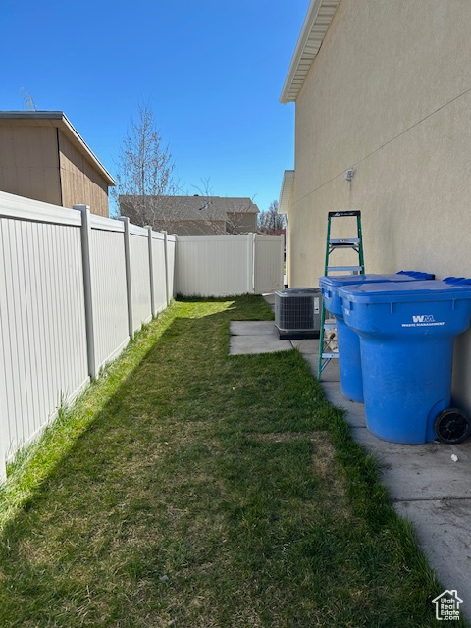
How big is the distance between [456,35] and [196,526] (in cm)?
389

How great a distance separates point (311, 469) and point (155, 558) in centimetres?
123

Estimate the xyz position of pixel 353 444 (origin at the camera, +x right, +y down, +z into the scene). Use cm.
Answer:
(89, 98, 311)

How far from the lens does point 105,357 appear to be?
521 centimetres

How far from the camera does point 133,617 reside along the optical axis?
172 cm

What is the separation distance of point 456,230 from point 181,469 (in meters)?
2.76

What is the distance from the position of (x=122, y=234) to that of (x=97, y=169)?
719cm

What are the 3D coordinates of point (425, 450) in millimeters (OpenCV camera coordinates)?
(1393, 1004, 3037)

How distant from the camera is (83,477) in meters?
2.85

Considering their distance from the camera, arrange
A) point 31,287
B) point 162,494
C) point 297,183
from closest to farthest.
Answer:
point 162,494, point 31,287, point 297,183

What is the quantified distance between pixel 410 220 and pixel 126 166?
1888cm

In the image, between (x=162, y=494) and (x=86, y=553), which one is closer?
(x=86, y=553)

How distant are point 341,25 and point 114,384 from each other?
6.25 meters

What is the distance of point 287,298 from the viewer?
683 cm

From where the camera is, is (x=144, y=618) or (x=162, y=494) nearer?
(x=144, y=618)

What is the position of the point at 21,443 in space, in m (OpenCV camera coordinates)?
(-1.49, 0.90, 2.88)

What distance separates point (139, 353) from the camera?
615 cm

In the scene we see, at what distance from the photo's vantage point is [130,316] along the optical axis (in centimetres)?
667

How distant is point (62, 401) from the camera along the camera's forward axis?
374 centimetres

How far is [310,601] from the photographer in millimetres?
1769

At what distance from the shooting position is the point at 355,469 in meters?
2.74

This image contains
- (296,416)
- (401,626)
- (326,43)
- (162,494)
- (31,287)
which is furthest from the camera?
(326,43)

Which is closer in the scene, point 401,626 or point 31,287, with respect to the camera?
point 401,626
